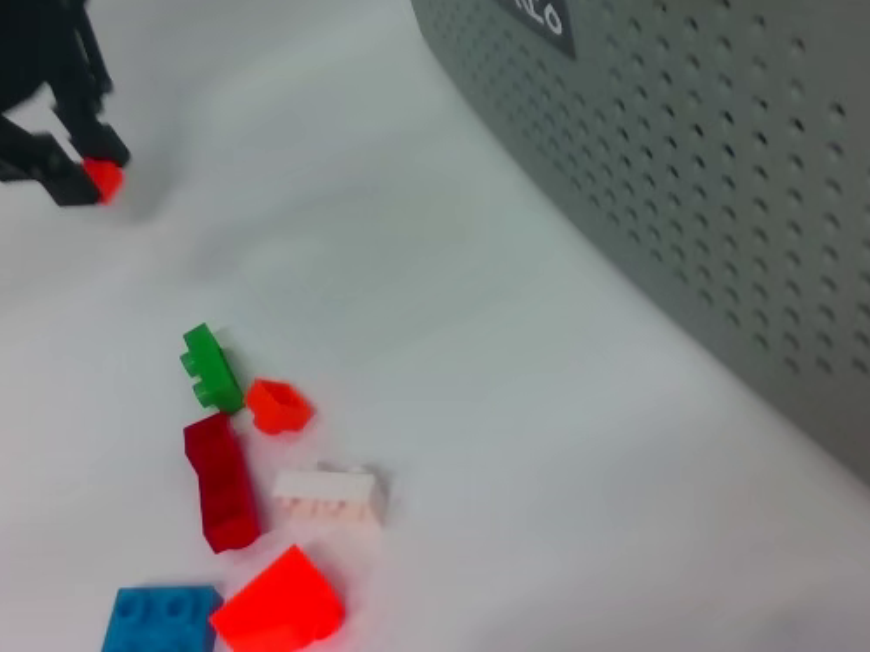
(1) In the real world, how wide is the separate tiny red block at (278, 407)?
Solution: 2.0 centimetres
